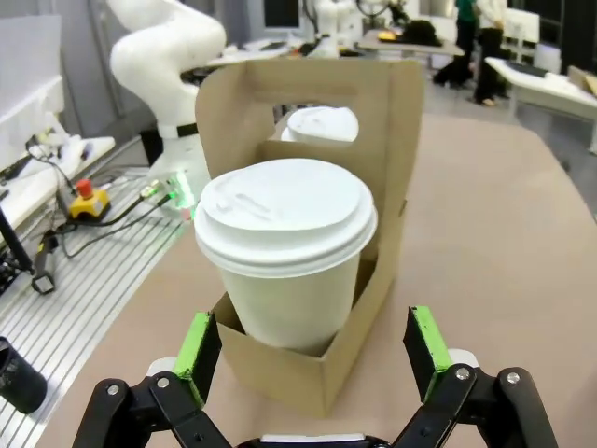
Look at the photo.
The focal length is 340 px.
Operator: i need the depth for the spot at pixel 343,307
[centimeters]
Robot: Roughly 18.7 cm.
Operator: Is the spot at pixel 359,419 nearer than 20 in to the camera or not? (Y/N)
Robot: Y.
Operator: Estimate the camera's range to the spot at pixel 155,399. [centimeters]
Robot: Roughly 8.5 cm.
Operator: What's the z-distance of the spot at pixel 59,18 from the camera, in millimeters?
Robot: Roughly 809 mm.
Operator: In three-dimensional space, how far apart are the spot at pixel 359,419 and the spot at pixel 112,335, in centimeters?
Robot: Roughly 25.4 cm.
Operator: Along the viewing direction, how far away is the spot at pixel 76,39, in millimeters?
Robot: Roughly 2427 mm.
